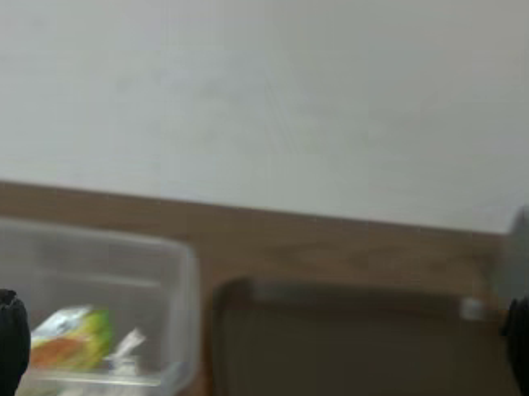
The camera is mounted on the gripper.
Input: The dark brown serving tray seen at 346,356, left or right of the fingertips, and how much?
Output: Right 2.6 in.
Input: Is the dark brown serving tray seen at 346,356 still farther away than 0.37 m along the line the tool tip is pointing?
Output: No.
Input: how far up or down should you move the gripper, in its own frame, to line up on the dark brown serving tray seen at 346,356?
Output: Down 11.2 in.
